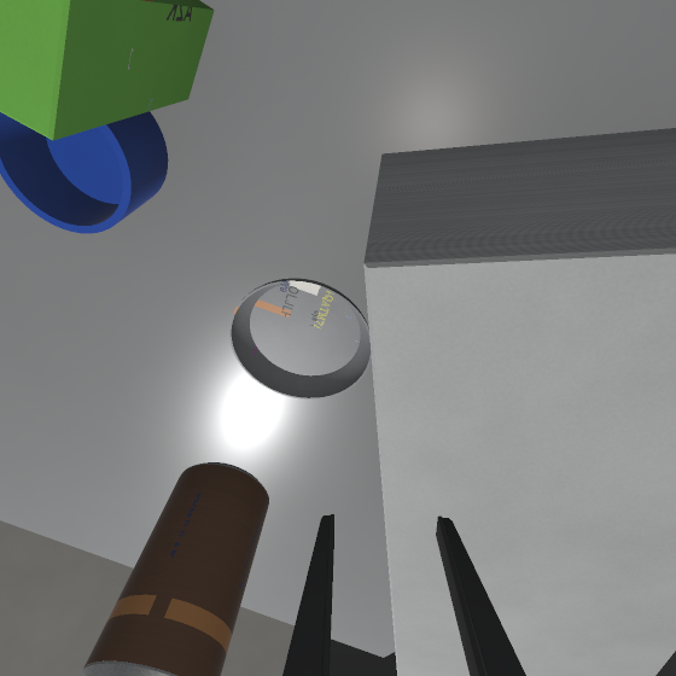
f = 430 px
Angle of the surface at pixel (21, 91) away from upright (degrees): 90
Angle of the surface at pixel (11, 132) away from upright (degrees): 2
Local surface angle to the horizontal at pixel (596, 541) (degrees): 0
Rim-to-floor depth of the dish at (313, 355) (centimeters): 1
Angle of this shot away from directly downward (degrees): 36
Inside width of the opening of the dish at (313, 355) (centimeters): 7
